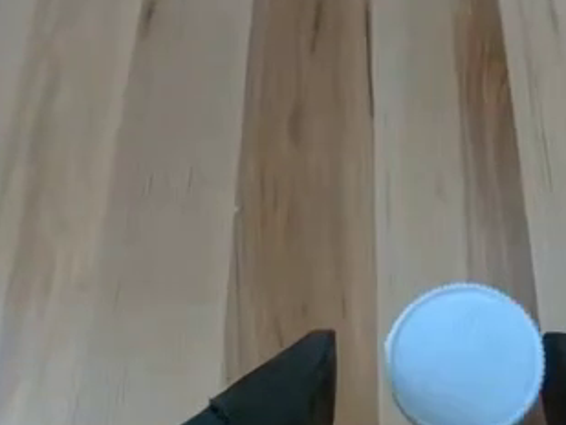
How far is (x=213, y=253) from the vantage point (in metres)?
0.184

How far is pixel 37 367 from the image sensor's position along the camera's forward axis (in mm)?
183

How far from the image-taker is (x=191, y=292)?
0.591 feet

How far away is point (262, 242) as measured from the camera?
0.181 m

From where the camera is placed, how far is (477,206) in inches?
6.54

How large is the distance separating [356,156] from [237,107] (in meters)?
0.046

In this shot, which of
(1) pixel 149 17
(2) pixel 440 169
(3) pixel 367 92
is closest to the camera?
(2) pixel 440 169

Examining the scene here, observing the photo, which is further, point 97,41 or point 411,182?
point 97,41

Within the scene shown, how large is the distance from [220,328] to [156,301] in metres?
0.023

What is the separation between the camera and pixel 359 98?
19.5cm

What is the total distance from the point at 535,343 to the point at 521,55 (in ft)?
0.412

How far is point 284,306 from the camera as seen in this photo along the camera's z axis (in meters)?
0.170

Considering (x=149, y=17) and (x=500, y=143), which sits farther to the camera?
(x=149, y=17)

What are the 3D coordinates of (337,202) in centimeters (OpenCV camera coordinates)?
(1.7, -0.3, 18.0)

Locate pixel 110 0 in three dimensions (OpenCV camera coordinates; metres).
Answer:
(-0.063, -0.080, 0.247)

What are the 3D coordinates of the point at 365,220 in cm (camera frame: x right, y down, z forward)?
(2.5, 0.2, 17.5)

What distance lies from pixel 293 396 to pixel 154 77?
0.553 ft

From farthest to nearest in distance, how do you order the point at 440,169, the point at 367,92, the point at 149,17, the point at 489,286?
the point at 149,17 → the point at 367,92 → the point at 440,169 → the point at 489,286

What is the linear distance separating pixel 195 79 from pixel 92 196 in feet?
0.172

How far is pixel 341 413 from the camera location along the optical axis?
15.1cm

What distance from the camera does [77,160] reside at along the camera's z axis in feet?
0.705

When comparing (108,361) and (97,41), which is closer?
(108,361)

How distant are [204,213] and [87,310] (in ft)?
0.146
